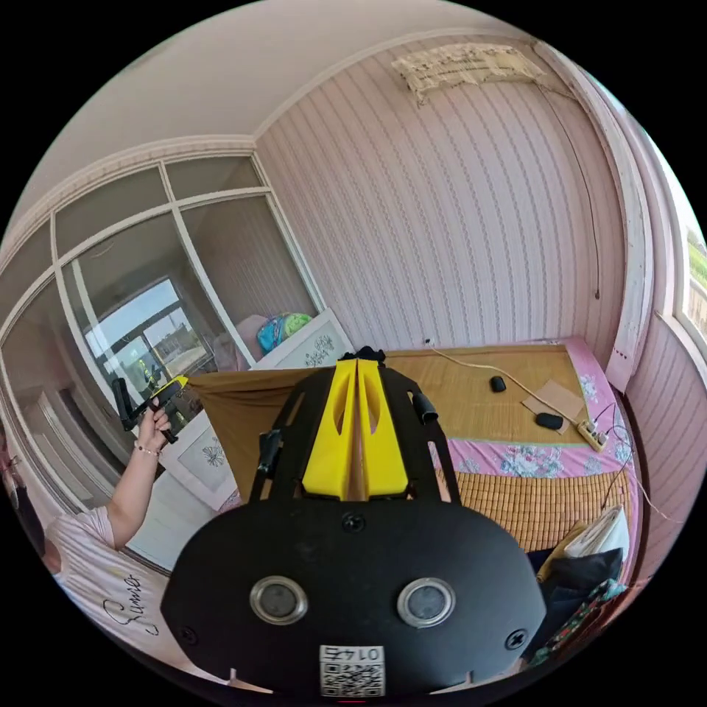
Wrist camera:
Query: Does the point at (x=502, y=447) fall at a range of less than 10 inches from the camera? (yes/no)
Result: no
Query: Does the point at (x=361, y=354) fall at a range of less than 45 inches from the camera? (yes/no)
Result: no
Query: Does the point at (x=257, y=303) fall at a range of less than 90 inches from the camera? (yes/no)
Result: yes
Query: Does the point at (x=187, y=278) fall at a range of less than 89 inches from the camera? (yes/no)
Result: yes
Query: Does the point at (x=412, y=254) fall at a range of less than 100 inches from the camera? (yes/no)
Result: yes
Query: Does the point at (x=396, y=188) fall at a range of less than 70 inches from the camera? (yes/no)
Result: yes
